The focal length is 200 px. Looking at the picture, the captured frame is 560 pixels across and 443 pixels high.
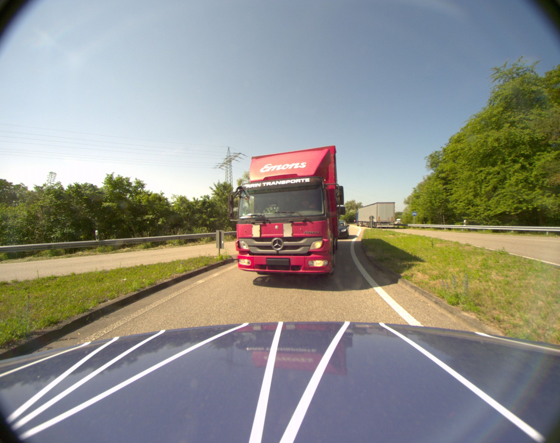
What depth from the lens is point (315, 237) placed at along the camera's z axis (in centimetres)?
406

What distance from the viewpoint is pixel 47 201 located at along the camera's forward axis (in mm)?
13246

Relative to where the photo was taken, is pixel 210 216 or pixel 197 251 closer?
pixel 197 251

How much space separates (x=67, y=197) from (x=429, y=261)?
72.8 feet

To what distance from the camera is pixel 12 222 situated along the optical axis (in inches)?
618

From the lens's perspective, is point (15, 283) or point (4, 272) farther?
point (4, 272)

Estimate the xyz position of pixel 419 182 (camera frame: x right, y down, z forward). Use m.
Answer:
(56.29, -16.70, 79.80)

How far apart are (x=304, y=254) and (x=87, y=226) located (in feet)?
67.2

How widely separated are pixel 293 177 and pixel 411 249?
7654 mm

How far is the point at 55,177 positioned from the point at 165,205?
7311mm

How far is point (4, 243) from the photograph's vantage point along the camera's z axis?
1456 cm

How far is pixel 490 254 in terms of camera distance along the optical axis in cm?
747

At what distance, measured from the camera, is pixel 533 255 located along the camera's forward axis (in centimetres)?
764

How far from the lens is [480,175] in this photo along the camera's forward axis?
76.4 ft

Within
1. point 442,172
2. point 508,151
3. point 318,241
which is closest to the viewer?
point 318,241

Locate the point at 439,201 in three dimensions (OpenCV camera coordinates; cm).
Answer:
(2441, -345, 3035)

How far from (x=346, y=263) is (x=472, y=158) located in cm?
2982

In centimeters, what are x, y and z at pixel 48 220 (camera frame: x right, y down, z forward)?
(-1837, -23, 1554)

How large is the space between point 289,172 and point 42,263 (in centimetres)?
1322

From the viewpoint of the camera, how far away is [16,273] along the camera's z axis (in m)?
7.57

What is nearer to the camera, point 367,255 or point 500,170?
point 367,255

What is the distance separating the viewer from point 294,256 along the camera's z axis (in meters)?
4.16

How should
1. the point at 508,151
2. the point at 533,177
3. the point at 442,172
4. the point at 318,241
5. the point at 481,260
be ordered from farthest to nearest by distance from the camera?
the point at 442,172
the point at 508,151
the point at 533,177
the point at 481,260
the point at 318,241
